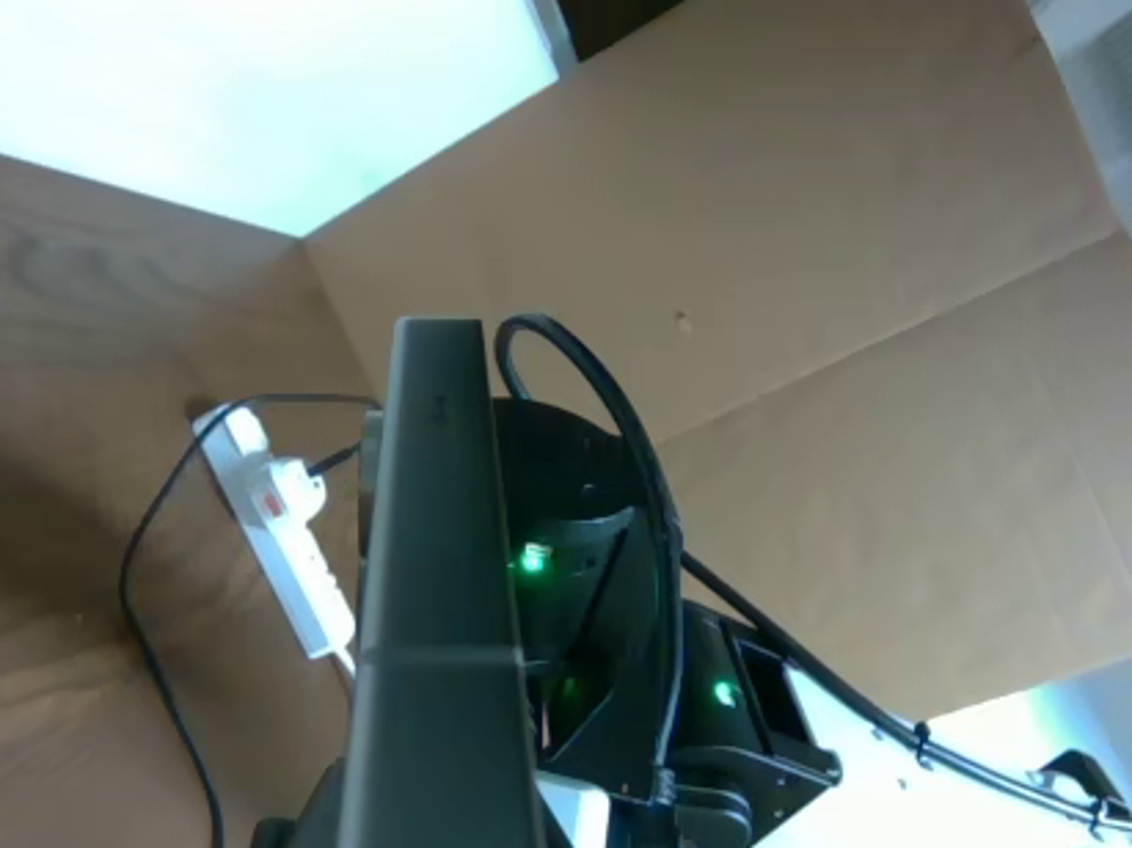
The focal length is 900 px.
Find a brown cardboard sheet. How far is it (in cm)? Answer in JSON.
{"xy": [973, 505], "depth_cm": 91.6}
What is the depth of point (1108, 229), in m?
0.840
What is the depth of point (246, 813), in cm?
54.9
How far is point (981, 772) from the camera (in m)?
0.332
